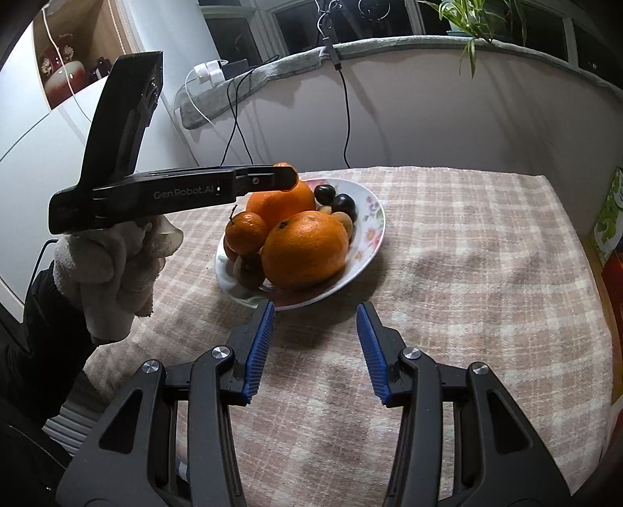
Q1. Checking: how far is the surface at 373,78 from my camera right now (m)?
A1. Around 0.35m.

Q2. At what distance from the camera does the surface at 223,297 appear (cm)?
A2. The camera is 24cm from the surface at 223,297.

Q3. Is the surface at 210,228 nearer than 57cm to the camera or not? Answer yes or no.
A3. yes

